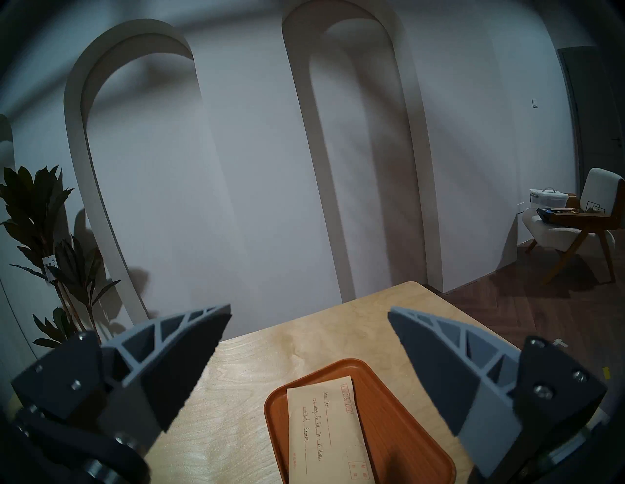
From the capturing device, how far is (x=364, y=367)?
36.0cm

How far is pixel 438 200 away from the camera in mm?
1592

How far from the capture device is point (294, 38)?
136.9cm

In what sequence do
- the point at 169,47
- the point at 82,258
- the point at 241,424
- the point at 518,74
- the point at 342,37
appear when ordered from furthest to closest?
the point at 518,74, the point at 342,37, the point at 169,47, the point at 82,258, the point at 241,424

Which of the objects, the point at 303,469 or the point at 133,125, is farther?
the point at 133,125

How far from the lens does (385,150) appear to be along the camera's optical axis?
5.416ft

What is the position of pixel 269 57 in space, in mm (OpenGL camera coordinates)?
(-220, 1006, -1188)

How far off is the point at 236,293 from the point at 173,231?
0.57 m

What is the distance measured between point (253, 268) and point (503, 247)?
2.05 m

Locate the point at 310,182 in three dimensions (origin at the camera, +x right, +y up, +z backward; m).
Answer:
(0.005, 0.343, -1.388)

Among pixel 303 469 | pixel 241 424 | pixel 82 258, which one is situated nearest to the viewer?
pixel 303 469

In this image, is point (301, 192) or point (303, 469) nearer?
point (303, 469)

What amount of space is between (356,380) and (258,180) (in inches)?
46.64

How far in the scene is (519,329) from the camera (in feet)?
4.01

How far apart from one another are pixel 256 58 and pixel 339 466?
5.226 ft

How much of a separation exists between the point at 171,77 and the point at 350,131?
1.17m

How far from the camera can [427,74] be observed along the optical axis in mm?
1411

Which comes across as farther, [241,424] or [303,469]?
[241,424]

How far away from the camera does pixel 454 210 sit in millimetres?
1637

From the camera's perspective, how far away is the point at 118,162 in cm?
127.8

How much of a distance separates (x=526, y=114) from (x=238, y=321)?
3107 mm

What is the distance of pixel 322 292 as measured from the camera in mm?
1561

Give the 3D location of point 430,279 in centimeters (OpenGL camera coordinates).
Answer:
(99.3, -32.2, -189.2)
